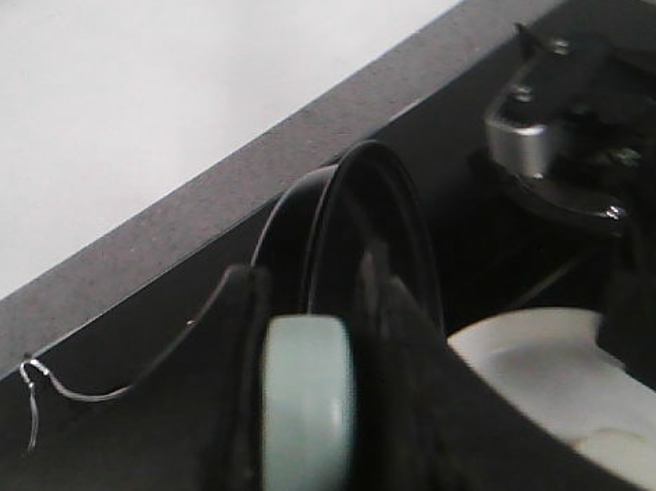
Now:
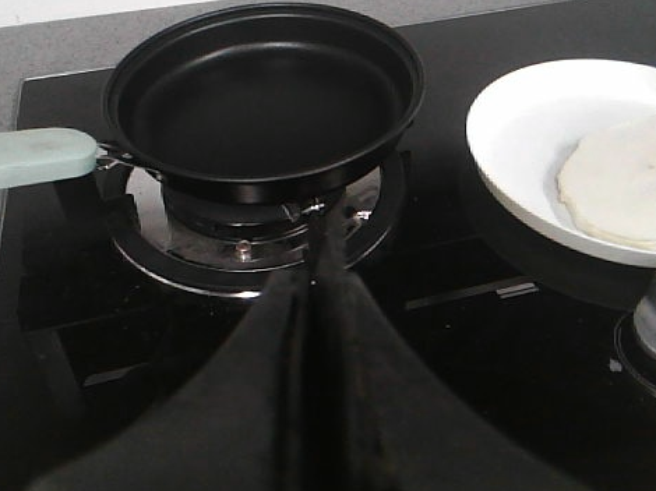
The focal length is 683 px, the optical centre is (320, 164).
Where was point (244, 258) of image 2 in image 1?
out of view
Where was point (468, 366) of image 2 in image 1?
out of view
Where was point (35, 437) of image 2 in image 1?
out of view
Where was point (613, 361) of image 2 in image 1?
out of view
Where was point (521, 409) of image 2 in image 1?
out of view
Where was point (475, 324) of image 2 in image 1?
out of view
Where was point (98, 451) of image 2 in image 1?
on the gripper
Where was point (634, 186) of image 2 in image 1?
hidden
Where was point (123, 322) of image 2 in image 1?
out of view
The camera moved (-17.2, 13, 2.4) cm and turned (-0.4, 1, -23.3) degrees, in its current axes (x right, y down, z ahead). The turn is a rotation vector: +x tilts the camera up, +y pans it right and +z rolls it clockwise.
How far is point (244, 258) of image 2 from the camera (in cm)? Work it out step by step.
Match in image 1: out of view, so can't triangulate
Estimated depth: about 35.8 cm
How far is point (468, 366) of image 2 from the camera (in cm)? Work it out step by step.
Match in image 1: out of view, so can't triangulate
Estimated depth: about 32.0 cm
